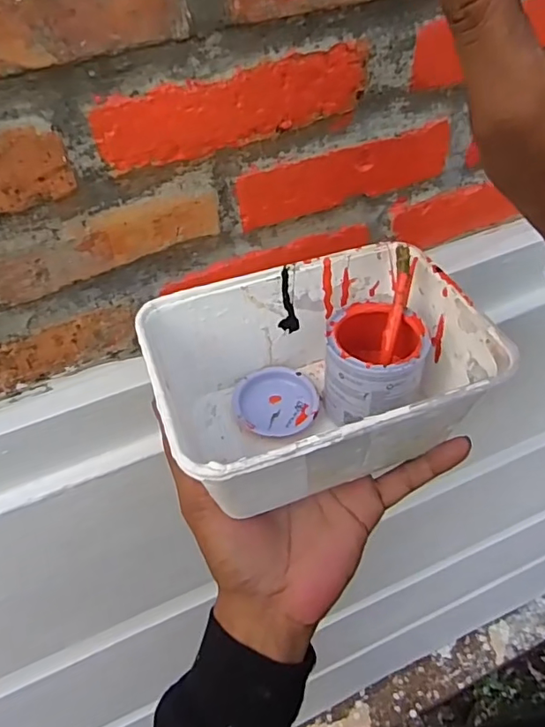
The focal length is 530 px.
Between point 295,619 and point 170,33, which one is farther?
point 295,619

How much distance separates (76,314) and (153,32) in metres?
0.172

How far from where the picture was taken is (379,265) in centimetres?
33.2

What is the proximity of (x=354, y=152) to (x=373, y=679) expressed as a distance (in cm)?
141.6

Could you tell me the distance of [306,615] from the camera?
29.9cm

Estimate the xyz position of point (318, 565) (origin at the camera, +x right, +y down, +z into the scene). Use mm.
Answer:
(26, 113, 297)

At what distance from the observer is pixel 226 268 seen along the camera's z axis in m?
0.371

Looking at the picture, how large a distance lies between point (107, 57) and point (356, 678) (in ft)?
4.932

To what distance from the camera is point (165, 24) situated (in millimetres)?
261

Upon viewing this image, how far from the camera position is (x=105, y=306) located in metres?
0.355

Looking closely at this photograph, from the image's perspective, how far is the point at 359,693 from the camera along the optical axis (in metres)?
1.366

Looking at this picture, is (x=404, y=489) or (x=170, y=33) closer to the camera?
(x=170, y=33)

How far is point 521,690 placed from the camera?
1442mm

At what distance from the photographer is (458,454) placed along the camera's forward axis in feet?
0.991

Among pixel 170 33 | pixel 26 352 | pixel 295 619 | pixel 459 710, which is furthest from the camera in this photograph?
pixel 459 710

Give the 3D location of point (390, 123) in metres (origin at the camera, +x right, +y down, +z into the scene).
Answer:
(0.077, -0.158, 0.350)

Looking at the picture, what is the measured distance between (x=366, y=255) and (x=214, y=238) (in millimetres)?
105

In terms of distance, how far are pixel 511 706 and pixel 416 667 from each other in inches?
11.78

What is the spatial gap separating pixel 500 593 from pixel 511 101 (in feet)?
5.197

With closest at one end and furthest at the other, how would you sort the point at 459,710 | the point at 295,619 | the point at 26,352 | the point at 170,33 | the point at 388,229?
the point at 170,33 < the point at 295,619 < the point at 26,352 < the point at 388,229 < the point at 459,710

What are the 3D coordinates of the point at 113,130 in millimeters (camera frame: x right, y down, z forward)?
(-85, -125, 285)

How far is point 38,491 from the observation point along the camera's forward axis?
1.305 feet

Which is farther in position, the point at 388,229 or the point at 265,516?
the point at 388,229
